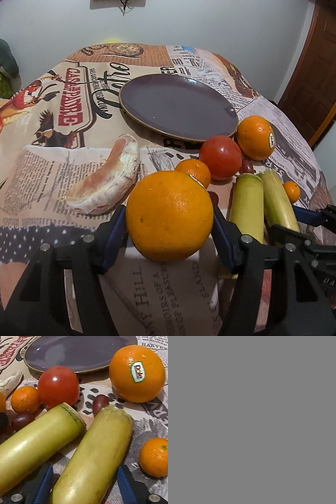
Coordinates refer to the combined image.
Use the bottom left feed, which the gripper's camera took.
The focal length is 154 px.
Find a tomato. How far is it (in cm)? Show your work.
Location: (58, 386)
Opposite edges: (37, 390), (79, 383)
Apparent size = sqrt((79 - 37)^2 + (390 - 383)^2) = 43 px
Actual size: about 4.5 cm
Depth = focal length * actual size / apparent size = 154 * 4.5 / 43 = 16.1 cm
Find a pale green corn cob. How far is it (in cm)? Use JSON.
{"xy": [91, 468], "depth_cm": 10.1}
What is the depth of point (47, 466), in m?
0.107
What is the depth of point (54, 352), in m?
0.239
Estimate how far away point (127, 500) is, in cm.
8.6
